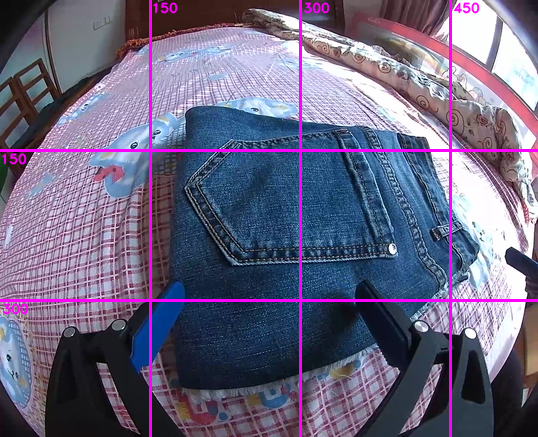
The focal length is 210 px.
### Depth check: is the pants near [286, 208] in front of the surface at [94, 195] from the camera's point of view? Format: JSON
{"estimate": true}

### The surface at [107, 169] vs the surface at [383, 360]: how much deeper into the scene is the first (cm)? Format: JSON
{"estimate_cm": 7.6}

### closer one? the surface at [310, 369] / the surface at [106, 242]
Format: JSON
{"estimate": "surface at [310, 369]"}

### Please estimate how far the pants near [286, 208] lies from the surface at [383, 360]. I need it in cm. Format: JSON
{"estimate_cm": 13.3}

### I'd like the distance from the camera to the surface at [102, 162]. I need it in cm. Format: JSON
{"estimate_cm": 19.3}

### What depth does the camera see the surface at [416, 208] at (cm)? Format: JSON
{"estimate_cm": 15.0}

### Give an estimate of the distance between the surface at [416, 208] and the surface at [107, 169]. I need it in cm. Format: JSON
{"estimate_cm": 33.3}

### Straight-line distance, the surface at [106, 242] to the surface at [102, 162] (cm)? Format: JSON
{"estimate_cm": 13.1}

